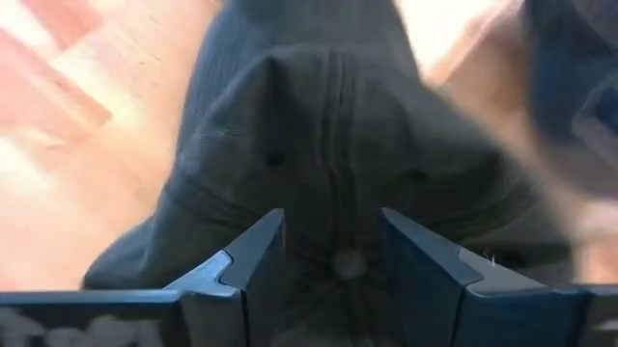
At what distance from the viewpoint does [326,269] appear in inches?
4.85

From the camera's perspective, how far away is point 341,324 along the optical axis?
4.77 inches

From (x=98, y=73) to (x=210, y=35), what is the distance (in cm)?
6.7

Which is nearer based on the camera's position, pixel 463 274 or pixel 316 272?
pixel 463 274

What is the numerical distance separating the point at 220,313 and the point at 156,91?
16.5 cm

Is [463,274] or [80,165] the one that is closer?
[463,274]

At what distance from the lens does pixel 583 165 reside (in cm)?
19.9

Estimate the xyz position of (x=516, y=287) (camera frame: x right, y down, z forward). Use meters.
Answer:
(0.039, 0.021, 0.058)

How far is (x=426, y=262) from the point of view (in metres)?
0.073

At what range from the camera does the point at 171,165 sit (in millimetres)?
165

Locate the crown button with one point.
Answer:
(348, 262)

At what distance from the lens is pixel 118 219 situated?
5.99 inches

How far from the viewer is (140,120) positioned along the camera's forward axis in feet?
0.556

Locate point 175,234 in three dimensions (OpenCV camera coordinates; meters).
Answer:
(-0.047, 0.021, 0.111)

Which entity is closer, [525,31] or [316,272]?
[316,272]

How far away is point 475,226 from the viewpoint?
0.122 m

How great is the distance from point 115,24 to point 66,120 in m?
0.066
